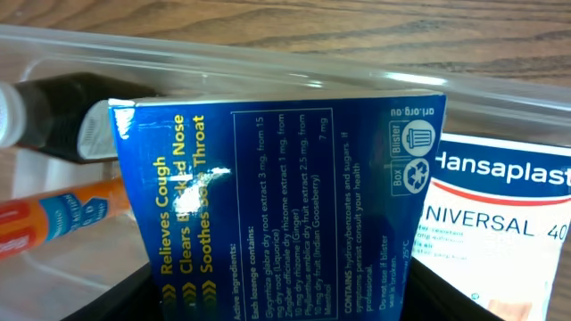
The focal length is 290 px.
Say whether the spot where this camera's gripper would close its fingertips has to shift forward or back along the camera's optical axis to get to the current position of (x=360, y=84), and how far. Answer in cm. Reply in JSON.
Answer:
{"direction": "forward", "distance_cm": 9.1}

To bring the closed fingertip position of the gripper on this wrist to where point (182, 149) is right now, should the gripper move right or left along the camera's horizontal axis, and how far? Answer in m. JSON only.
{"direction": "left", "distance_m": 0.022}

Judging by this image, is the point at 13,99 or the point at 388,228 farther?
the point at 13,99

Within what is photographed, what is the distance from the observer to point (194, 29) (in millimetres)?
205

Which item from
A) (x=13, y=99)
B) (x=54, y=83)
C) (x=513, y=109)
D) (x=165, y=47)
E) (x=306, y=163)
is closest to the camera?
(x=306, y=163)

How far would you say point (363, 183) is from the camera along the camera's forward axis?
64 millimetres

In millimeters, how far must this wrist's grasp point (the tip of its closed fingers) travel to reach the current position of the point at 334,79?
132

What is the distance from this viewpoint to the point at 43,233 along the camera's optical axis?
0.155 m

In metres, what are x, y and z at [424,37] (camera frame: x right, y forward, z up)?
(0.086, 0.175, 0.074)

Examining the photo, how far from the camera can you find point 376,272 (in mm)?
68

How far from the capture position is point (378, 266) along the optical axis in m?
0.068

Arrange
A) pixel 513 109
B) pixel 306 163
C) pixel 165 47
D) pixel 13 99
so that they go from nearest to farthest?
pixel 306 163
pixel 13 99
pixel 513 109
pixel 165 47

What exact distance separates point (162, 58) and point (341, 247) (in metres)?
0.200

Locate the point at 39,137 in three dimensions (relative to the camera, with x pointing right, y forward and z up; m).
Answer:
(-0.112, 0.131, 0.010)

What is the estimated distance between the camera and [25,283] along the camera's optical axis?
0.853 ft

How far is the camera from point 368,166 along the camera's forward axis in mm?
64

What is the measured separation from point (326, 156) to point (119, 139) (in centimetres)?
4.5

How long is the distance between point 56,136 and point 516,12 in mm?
254

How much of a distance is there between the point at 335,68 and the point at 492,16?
3.71 inches

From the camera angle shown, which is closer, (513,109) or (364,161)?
(364,161)

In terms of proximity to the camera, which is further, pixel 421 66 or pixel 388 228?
pixel 421 66

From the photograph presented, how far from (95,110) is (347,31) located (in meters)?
0.154

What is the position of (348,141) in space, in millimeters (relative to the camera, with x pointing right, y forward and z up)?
(14, 63, 4)

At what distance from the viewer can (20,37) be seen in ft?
0.770

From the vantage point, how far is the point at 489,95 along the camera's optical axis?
0.171 m

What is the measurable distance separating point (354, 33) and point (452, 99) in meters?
0.073

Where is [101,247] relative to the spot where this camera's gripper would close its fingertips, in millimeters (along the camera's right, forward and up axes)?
(-151, 145, -39)
